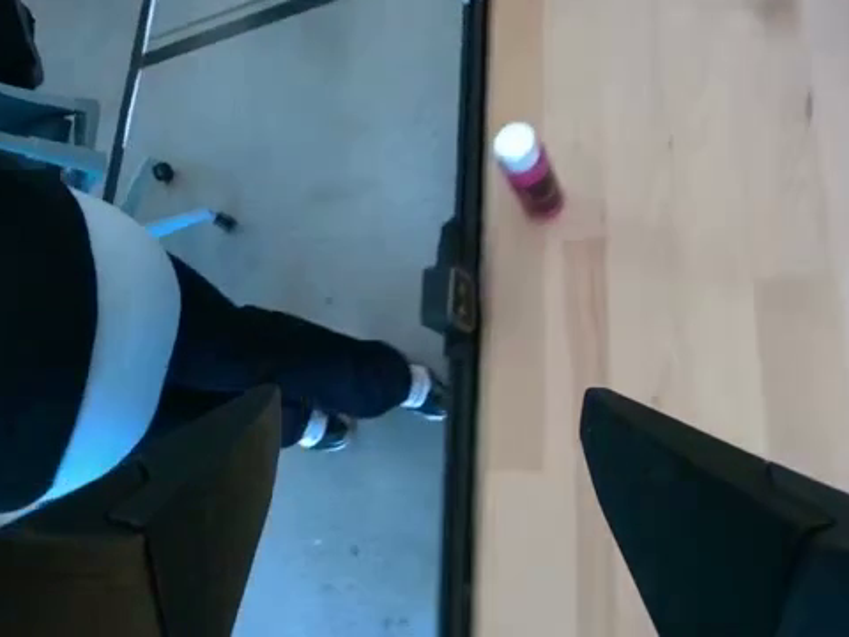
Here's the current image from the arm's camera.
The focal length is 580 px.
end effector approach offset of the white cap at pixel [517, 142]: 30.7 centimetres
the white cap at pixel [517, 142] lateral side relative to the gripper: right
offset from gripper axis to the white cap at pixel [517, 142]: 7.9 centimetres to the right / 2.8 centimetres up
